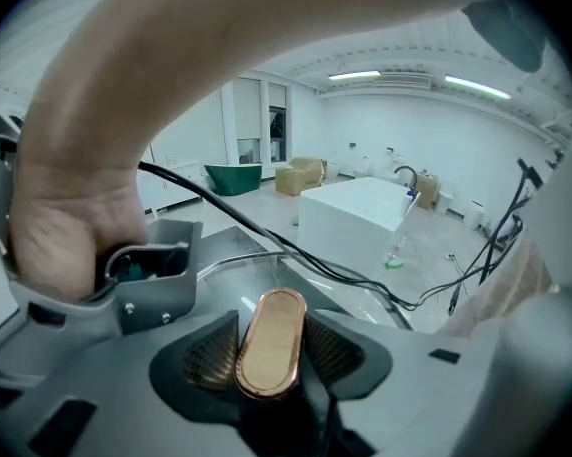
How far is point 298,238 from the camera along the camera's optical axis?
1.387m

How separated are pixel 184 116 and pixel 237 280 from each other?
3516mm

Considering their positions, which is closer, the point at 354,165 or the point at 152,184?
the point at 152,184

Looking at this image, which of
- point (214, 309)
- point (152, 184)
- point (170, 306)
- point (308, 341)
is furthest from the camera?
point (152, 184)

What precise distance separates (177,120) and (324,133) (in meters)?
4.287

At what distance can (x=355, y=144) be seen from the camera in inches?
158.01

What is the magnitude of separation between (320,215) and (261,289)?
959mm

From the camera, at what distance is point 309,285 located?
197 millimetres

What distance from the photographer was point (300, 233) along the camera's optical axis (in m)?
1.342

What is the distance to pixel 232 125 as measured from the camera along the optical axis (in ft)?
9.367

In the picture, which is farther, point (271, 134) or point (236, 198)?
point (271, 134)

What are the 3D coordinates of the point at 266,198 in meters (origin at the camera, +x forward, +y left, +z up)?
(2.750, 0.356, 0.559)

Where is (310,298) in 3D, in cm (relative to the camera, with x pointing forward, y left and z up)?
(17.9, -3.2, -8.8)

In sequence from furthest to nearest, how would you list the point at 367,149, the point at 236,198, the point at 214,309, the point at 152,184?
1. the point at 367,149
2. the point at 236,198
3. the point at 152,184
4. the point at 214,309

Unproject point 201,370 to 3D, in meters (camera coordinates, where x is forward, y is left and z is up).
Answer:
(0.049, 0.040, -0.070)

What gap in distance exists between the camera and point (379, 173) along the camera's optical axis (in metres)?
3.817

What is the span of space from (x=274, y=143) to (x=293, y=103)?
1.227 meters

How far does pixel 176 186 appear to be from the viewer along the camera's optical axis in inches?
84.50

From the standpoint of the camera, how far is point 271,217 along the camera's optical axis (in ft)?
6.821

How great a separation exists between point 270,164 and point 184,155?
7.048 ft

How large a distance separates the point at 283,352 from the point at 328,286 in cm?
13.3

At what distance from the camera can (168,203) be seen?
2.143 metres
